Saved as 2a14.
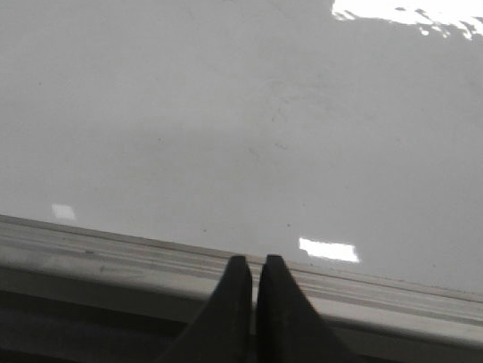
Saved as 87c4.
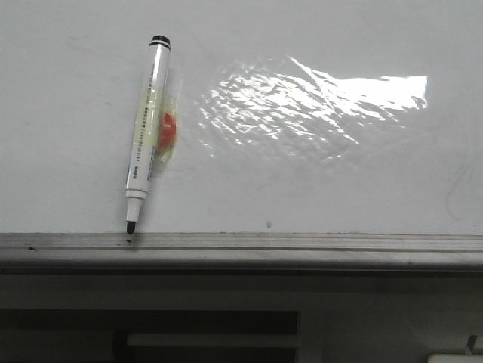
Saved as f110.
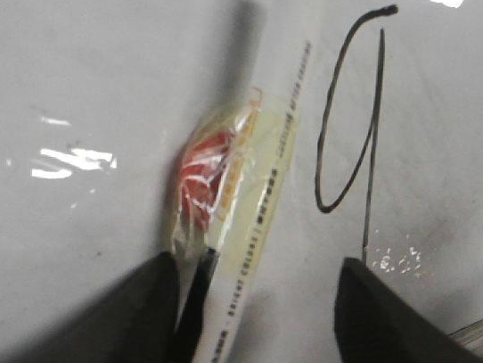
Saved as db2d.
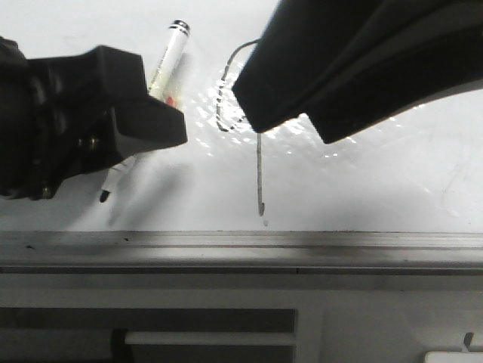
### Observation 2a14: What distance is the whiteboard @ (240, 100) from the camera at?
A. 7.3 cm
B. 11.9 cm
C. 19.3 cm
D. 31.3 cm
C. 19.3 cm

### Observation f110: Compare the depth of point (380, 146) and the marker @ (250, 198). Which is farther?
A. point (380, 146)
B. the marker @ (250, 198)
A. point (380, 146)

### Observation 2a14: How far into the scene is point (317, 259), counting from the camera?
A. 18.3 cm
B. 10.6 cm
A. 18.3 cm

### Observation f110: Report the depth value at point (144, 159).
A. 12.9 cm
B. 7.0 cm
A. 12.9 cm

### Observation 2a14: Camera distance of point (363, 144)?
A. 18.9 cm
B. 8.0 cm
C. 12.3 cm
A. 18.9 cm

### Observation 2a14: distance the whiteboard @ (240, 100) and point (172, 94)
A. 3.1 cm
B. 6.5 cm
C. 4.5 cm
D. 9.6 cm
A. 3.1 cm

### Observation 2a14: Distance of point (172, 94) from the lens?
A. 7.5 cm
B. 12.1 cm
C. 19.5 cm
C. 19.5 cm

